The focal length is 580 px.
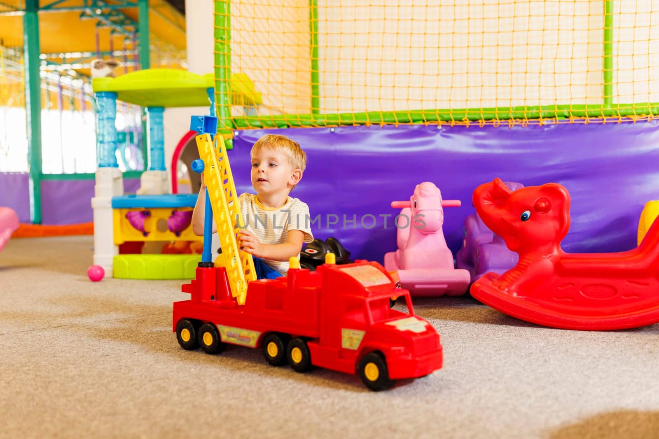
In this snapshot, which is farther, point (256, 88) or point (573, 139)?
point (256, 88)

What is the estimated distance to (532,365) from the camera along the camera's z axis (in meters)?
1.38

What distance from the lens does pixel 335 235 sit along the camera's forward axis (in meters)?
2.74

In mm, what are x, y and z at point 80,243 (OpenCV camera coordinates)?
(-2309, 226, 5391)

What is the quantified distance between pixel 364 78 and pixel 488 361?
2.68 metres

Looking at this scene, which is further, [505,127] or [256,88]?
[256,88]

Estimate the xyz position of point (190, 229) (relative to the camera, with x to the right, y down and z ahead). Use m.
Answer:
(-0.74, 0.05, 3.10)

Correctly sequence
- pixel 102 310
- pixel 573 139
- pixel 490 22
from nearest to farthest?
pixel 102 310, pixel 573 139, pixel 490 22

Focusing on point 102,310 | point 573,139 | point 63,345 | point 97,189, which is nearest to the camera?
point 63,345

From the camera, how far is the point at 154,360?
1.46m

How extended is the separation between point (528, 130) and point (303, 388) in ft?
6.08

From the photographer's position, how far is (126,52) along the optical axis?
8.06 meters

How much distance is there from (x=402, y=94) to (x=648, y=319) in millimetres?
2410

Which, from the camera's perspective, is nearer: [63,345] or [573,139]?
[63,345]

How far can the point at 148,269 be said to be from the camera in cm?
303

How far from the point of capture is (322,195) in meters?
2.72

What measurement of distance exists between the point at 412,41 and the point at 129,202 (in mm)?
2066

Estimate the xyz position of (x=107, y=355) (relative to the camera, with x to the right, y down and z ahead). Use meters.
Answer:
(-0.57, 0.35, 1.50)

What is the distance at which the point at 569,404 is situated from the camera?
3.63ft

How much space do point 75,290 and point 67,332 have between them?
917 millimetres

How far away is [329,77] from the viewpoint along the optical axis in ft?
12.6

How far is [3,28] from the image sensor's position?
7.21m

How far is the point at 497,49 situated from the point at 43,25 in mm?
6348
